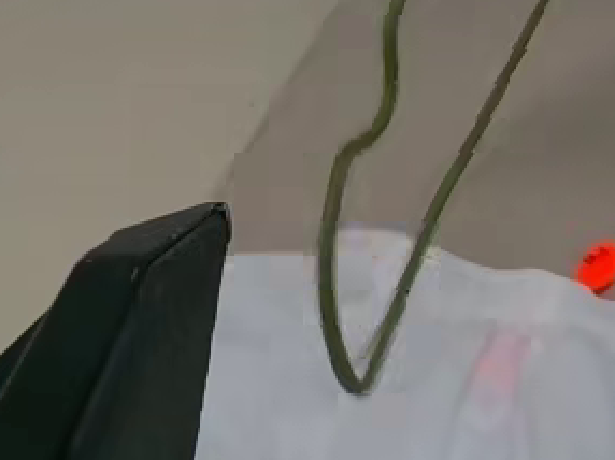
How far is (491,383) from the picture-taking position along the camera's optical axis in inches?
12.77

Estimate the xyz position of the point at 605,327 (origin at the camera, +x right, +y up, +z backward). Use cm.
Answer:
(12.1, -4.0, -33.8)

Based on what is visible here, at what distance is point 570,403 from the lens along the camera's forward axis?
1.022 ft

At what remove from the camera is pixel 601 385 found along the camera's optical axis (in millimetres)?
316

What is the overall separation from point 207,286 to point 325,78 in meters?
0.459

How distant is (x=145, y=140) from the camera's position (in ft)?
1.696

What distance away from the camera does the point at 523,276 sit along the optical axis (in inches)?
14.45

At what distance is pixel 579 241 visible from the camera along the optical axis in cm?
39.1

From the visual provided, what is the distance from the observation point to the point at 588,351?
1.083ft

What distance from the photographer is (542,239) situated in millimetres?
396

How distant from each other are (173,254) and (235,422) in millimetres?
253

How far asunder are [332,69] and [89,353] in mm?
496

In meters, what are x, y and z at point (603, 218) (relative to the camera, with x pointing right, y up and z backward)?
(0.143, 0.006, -0.400)

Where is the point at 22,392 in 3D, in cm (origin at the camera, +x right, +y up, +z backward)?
(-2.2, -1.3, -6.9)

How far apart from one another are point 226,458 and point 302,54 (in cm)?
32.6

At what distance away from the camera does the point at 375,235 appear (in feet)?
1.323
